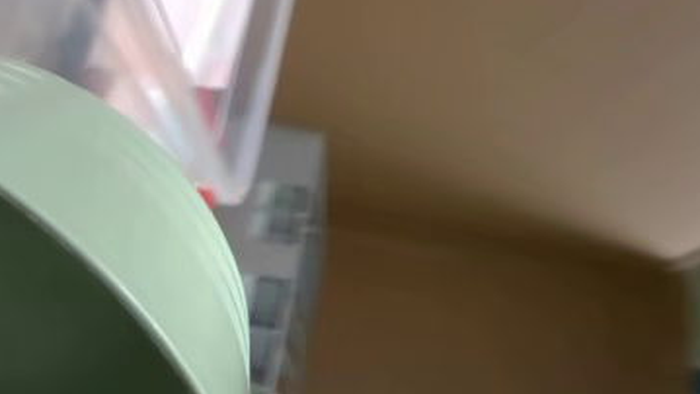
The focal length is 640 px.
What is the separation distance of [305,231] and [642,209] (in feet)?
1.86

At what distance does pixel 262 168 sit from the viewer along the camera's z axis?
24.47 inches

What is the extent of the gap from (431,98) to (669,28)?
24.1 centimetres

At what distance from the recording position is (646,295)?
1.02 meters

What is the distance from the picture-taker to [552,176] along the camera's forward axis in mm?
907

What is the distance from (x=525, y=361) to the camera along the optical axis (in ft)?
3.25

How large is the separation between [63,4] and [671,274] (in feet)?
3.30

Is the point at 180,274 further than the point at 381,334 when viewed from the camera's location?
No

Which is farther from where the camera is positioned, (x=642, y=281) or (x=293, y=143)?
(x=642, y=281)

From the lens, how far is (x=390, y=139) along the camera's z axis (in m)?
0.86

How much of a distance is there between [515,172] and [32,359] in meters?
0.83

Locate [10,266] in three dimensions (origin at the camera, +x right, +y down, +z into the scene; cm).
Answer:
(-6.9, 1.4, 11.9)

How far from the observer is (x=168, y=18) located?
26.0 centimetres

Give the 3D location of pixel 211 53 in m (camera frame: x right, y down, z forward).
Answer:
(-0.057, -0.059, 0.255)

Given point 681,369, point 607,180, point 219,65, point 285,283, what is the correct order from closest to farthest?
point 219,65 → point 285,283 → point 607,180 → point 681,369

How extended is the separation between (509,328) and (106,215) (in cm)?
99.1

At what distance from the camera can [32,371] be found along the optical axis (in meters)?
0.13

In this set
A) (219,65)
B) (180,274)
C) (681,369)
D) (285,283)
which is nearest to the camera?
(180,274)

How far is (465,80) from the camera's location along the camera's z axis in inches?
28.77

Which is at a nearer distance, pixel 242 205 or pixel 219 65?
pixel 219 65

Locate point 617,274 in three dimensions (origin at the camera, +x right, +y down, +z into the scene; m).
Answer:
(0.399, 0.119, 1.037)

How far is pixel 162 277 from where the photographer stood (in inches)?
3.07

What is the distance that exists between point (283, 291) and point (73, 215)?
521 millimetres
